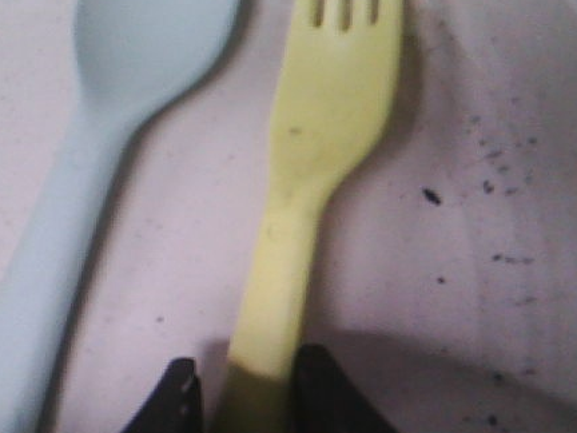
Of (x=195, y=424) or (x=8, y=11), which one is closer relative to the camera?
(x=195, y=424)

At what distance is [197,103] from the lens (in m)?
0.135

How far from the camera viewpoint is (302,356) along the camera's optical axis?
11.2cm

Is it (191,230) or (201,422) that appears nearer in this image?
(201,422)

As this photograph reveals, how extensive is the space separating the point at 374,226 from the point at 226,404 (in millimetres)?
44

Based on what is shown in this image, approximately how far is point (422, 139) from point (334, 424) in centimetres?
6.1

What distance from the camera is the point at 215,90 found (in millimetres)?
134

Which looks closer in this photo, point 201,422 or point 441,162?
point 201,422

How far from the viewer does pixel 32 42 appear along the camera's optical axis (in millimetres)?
139

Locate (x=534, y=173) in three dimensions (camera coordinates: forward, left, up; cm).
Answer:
(12.1, -4.4, 0.8)

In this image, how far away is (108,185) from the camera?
13.3 cm

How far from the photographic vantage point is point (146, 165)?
13.5 centimetres

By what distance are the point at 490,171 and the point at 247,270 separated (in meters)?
0.049

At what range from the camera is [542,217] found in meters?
0.120

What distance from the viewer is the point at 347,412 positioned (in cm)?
9.0

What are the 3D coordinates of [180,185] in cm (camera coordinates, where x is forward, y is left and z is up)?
(13.3, 2.2, 0.6)

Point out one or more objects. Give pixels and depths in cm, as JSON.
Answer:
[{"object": "yellow fork", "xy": [334, 120], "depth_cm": 12.4}, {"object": "pale blue spoon", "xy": [142, 39], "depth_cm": 13.8}]

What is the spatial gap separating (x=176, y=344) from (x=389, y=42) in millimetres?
71
